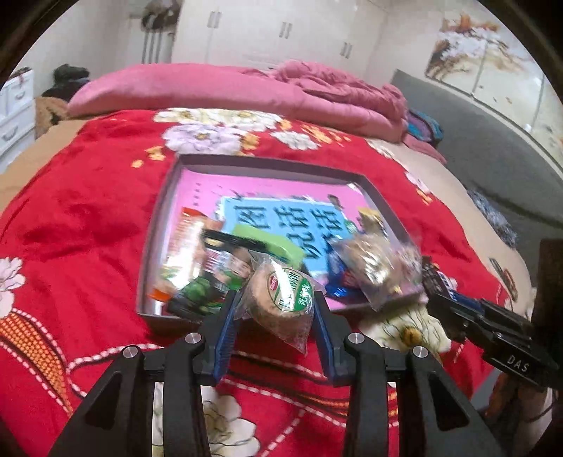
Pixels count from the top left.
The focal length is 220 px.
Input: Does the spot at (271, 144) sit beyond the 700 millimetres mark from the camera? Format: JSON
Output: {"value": false}
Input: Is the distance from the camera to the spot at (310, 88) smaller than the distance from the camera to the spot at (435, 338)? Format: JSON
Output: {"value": false}
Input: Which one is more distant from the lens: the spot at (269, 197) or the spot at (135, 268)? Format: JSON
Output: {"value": "spot at (269, 197)"}
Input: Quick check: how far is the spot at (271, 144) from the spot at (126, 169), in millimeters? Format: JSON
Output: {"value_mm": 252}
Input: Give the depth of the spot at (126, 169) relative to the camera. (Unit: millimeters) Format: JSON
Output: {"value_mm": 250}
